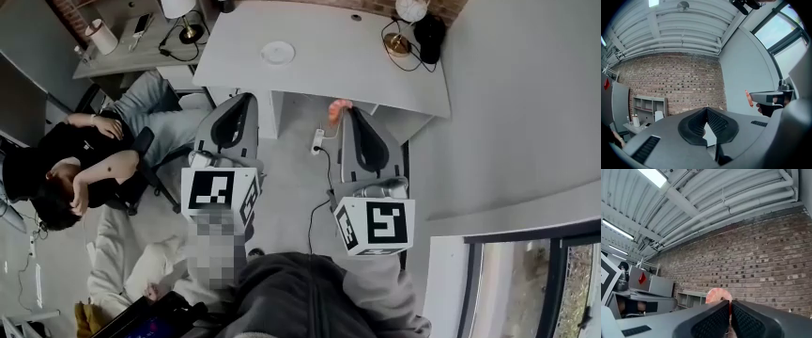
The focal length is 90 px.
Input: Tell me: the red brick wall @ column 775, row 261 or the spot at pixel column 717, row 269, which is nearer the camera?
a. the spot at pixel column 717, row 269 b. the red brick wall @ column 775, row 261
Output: b
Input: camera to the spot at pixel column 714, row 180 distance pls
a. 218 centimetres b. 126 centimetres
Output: b
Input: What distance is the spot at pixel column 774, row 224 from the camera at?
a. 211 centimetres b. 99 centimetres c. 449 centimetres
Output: b
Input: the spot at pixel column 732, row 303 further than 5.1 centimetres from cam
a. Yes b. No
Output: a
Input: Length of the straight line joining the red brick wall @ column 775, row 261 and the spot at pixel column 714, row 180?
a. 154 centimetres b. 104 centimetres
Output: a
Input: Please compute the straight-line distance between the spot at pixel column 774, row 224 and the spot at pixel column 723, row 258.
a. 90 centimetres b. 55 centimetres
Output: a
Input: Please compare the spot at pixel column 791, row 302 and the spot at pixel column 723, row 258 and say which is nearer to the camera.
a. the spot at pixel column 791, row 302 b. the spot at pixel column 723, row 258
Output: a
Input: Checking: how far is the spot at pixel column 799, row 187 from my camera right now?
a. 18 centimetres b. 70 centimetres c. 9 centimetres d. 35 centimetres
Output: b
